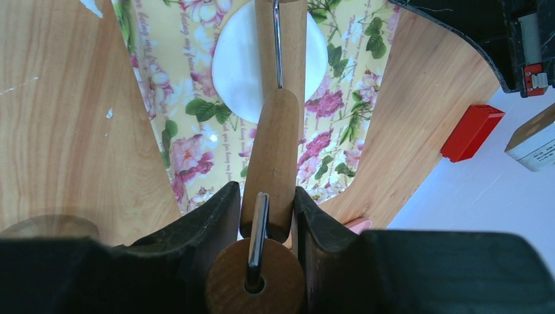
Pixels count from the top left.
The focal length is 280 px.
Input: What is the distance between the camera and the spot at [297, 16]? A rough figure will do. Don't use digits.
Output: Seven inches
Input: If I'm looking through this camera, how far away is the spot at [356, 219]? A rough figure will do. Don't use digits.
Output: Twenty inches
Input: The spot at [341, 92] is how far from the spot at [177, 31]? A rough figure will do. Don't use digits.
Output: Six inches
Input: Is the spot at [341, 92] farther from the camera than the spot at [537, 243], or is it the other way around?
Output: The spot at [537, 243]
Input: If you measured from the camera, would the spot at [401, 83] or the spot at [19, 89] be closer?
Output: The spot at [19, 89]
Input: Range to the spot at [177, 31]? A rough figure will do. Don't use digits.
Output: Seven inches
